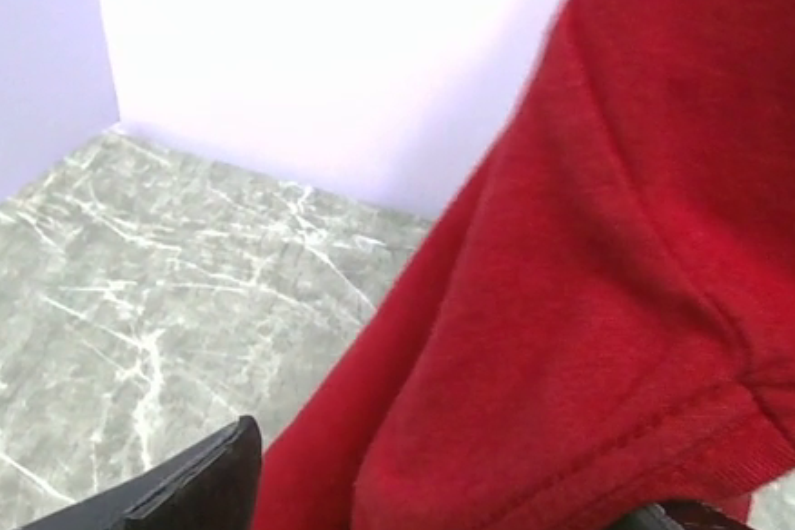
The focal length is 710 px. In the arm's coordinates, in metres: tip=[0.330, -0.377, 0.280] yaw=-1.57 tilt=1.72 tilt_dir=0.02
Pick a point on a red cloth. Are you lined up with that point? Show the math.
Red cloth: at (687, 285)
Where the gripper would land if lowered vertically: (412, 442)
Offset right in the image: about 0.035 m
Offset up in the image: about -0.018 m, after correcting for the viewing angle (in raw pixels, the point is above the landing spot)
Image right, in the arm's axes = (cos(yaw), sin(yaw)) = (cos(-1.57), sin(-1.57)) = (0.001, -1.000)
Image up, in the arm's axes = (-sin(yaw), cos(yaw)) = (1.000, 0.001)
Move = offset right * image right + offset up * image up = 0.035 * (0.001, -1.000) + (-0.018) * (1.000, 0.001) = (-0.018, -0.035) m
New position = tip + move = (0.330, -0.377) + (-0.018, -0.035) = (0.312, -0.412) m
Length of the move = sqrt((-0.018)^2 + (-0.035)^2) = 0.039 m
Lined up (within 0.02 m)? 0.039 >= 0.02, so no
